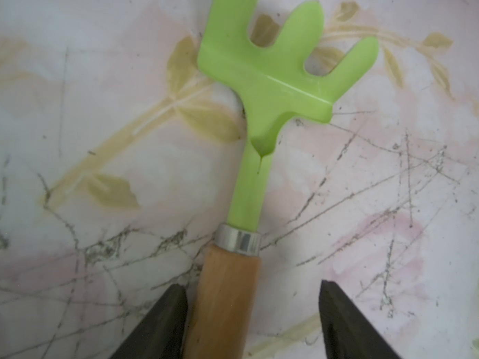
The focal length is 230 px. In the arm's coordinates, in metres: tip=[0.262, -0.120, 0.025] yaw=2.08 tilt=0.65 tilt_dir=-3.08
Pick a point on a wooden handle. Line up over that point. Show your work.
Wooden handle: pixel (227, 307)
Going straight down, the gripper lands at: (253, 295)
Offset right in the image ≈ -0.013 m
Offset up in the image ≈ 0.001 m
Image right, in the arm's axes = (cos(yaw), sin(yaw)) = (cos(2.08), sin(2.08)) = (-0.487, 0.873)
Image up, in the arm's axes = (-sin(yaw), cos(yaw)) = (-0.873, -0.487)
Move = offset right × image right + offset up × image up = -0.013 × (-0.487, 0.873) + 0.001 × (-0.873, -0.487) = (0.005, -0.012) m
Target = tip + move = (0.262, -0.120) + (0.005, -0.012) = (0.267, -0.132) m
Distance to move = √(0.005² + (-0.012)²) = 0.013 m
Lined up before the move (within 0.02 m)? 0.013 < 0.02, so yes
